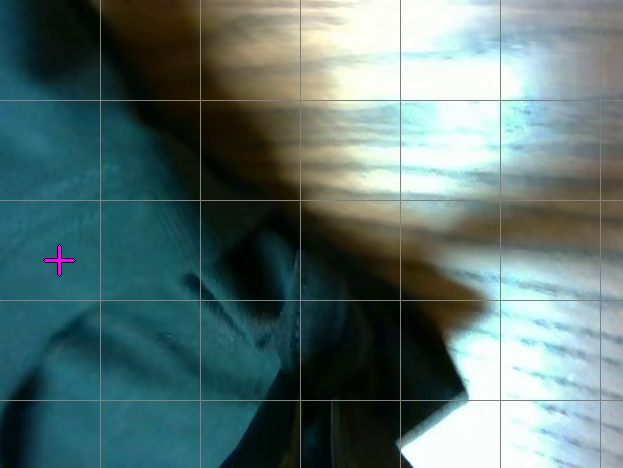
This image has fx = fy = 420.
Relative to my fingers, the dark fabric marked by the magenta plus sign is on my left.
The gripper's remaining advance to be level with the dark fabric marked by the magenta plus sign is 3.8 cm.
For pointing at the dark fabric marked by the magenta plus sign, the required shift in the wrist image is up.
